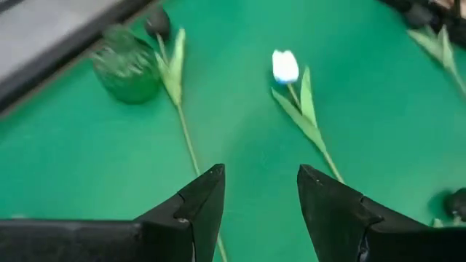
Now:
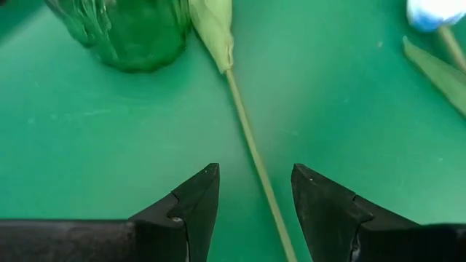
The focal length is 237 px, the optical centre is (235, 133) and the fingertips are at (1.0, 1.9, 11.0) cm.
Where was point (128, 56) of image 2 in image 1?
[129, 96]
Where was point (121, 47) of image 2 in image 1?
[126, 92]
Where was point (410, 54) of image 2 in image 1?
[276, 97]
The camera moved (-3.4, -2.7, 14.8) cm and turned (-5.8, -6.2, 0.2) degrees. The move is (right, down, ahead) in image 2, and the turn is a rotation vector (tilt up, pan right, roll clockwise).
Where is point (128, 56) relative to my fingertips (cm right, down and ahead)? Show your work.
In image 1: (129, 96)
Lens distortion: small
Corrected for the turn = (129, 96) rotated by (5.8, 6.2, -0.2) degrees = (156, 73)
Parallax in x = 156 - 128 = 28 px
Pixels from centre = 156 - 235 = -79 px
Depth = (focal length * move right - pixels from centre * move ahead) / parallax = (237 * (-3.4) - (-79) * 14.8) / 28 = (-805.8 - (-1169.2)) / 28 = 363.4 / 28 = 13.0 cm
Right of the camera = (x - centre x) * depth / focal length = (128 - 235) * 13.0 / 237 = -5.9 cm
Down from the camera = (y - centre y) * depth / focal length = (56 - 133) * 13.0 / 237 = -4.2 cm
Offset = (right, down, depth) - fingertips = (-5.9, -4.2, 13.0) - (1.0, 1.9, 11.0) = (-6.9, -6.1, 2.0) cm
Is that point where the fingertips would close? no
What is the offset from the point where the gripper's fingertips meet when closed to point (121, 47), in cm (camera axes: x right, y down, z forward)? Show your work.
In image 1: (126, 92)
Lens distortion: small
Corrected for the turn = (126, 92) rotated by (5.8, 6.2, -0.2) degrees = (154, 69)
Parallax in x = 154 - 121 = 33 px
Pixels from centre = 154 - 235 = -81 px
Depth = (focal length * move right - pixels from centre * move ahead) / parallax = (237 * (-3.4) - (-81) * 14.8) / 33 = (-805.8 - (-1198.8)) / 33 = 393 / 33 = 11.9 cm
Right of the camera = (x - centre x) * depth / focal length = (121 - 235) * 11.9 / 237 = -5.7 cm
Down from the camera = (y - centre y) * depth / focal length = (47 - 133) * 11.9 / 237 = -4.3 cm
Offset = (right, down, depth) - fingertips = (-5.7, -4.3, 11.9) - (1.0, 1.9, 11.0) = (-6.7, -6.2, 0.9) cm
Is that point where the fingertips would close? no
